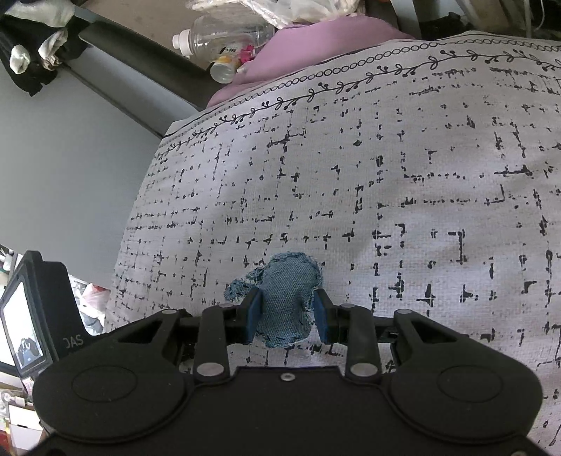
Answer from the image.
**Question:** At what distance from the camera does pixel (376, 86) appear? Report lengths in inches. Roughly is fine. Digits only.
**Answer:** 9

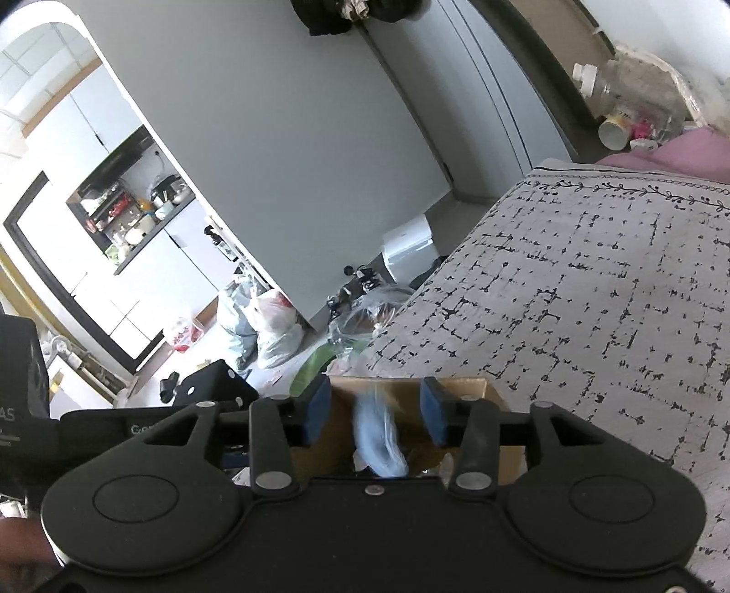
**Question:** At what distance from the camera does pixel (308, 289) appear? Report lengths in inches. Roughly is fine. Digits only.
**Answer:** 53

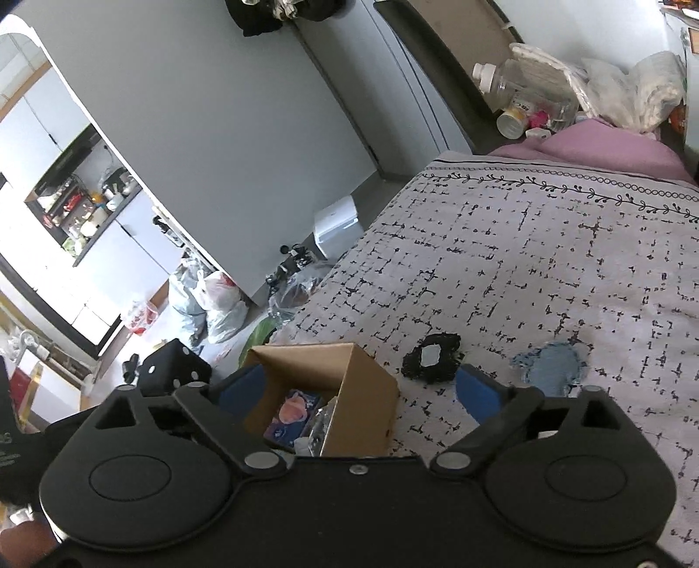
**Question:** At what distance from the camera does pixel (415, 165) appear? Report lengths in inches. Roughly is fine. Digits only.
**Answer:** 56

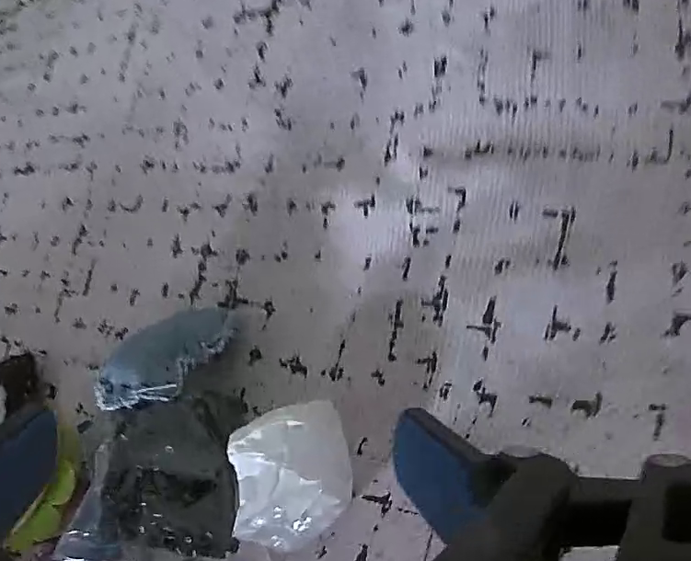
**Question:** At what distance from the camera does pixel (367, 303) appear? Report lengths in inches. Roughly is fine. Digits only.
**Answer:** 10

